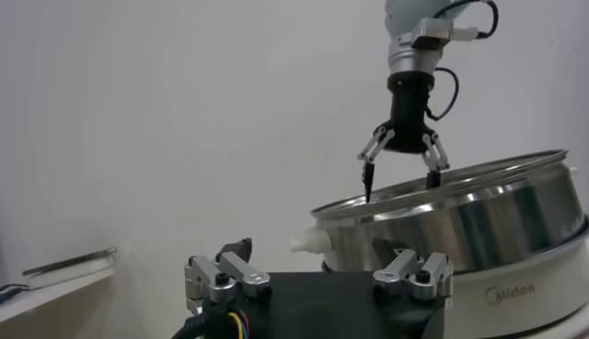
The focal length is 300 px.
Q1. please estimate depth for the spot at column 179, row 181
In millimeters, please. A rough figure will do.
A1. ~688 mm

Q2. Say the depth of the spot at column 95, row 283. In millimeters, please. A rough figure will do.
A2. ~681 mm

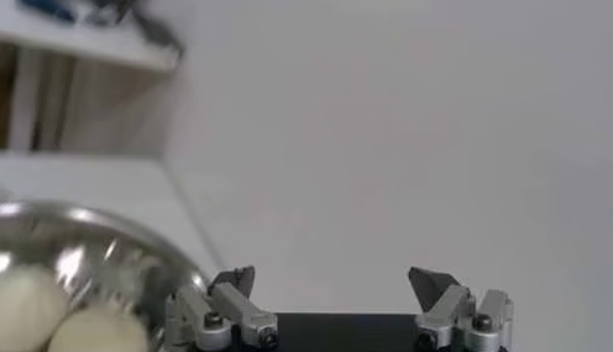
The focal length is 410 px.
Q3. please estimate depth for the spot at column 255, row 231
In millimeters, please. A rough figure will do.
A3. ~645 mm

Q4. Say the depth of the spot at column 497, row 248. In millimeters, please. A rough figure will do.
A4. ~352 mm

